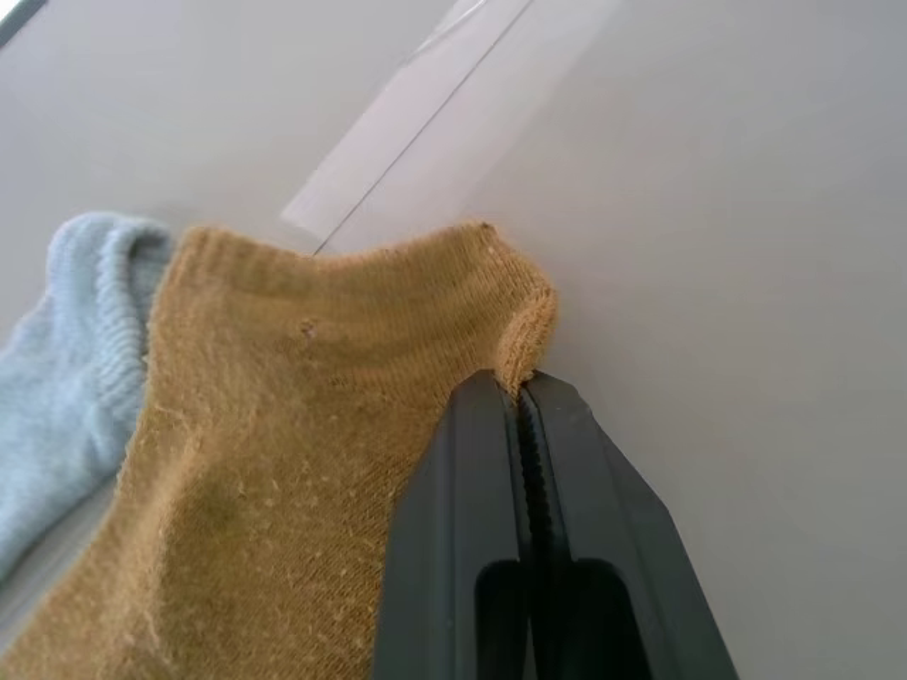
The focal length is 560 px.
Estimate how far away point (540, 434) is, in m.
0.073
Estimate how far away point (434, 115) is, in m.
0.163
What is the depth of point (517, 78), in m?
0.153
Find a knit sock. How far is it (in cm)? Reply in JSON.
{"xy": [74, 357], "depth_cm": 14.4}
